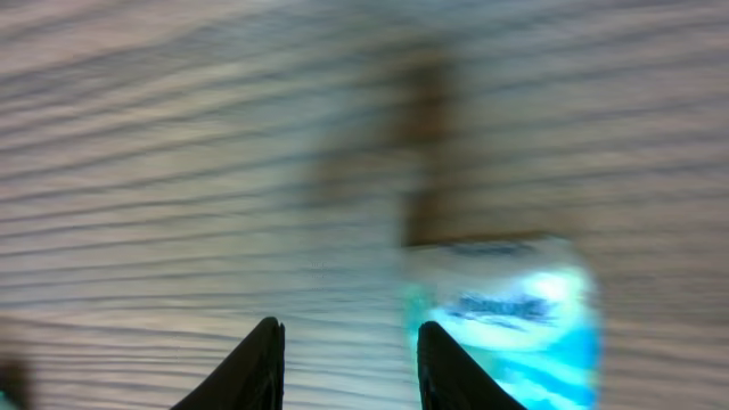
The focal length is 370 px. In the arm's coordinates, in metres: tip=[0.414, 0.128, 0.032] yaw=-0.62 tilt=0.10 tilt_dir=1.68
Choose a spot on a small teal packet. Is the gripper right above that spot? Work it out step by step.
Small teal packet: at (507, 290)
Going straight down, the gripper lands at: (368, 266)
Gap right in the image ≈ 0.048 m
Gap up in the image ≈ -0.007 m
Image right, in the arm's axes = (cos(yaw), sin(yaw)) = (cos(-0.62), sin(-0.62)) = (0.814, -0.581)
Image up, in the arm's axes = (-sin(yaw), cos(yaw)) = (0.581, 0.814)
Move = gap right × image right + gap up × image up = 0.048 × (0.814, -0.581) + (-0.007) × (0.581, 0.814) = (0.035, -0.034) m
Target = tip + move = (0.414, 0.128) + (0.035, -0.034) = (0.449, 0.094) m
Length of the move = √(0.035² + (-0.034)²) = 0.049 m
Lined up (within 0.02 m)? 0.049 ≥ 0.02, so no
